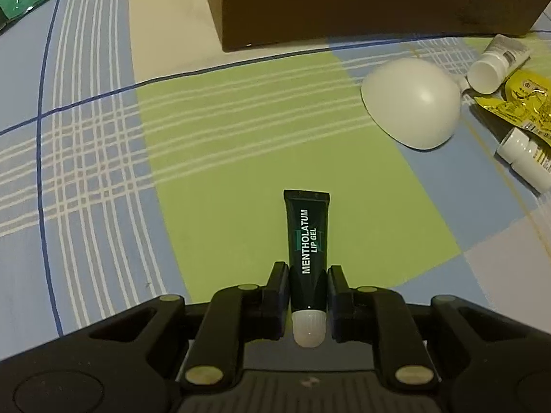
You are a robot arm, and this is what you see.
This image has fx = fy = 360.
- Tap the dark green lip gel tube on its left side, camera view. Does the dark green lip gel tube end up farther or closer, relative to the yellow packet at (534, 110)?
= closer
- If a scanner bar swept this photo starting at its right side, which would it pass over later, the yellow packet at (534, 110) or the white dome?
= the white dome
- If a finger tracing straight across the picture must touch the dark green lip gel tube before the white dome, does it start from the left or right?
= left
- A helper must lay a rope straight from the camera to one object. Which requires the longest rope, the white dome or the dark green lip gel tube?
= the white dome
